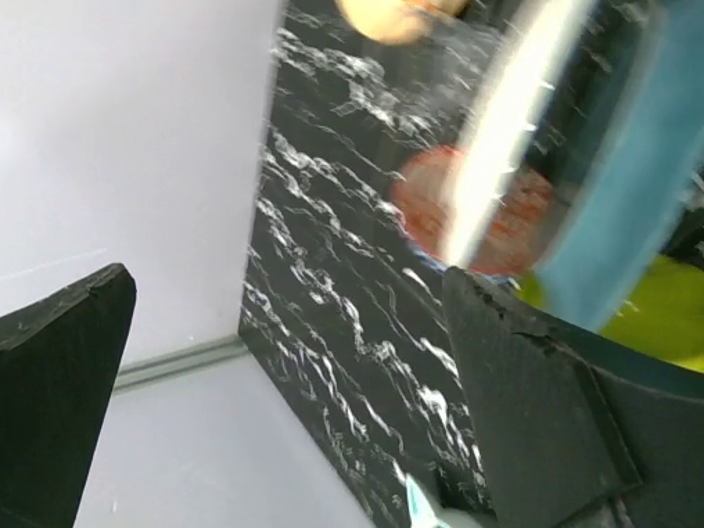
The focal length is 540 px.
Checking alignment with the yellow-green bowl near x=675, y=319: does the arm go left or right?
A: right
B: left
A
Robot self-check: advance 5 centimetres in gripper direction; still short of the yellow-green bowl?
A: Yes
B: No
A
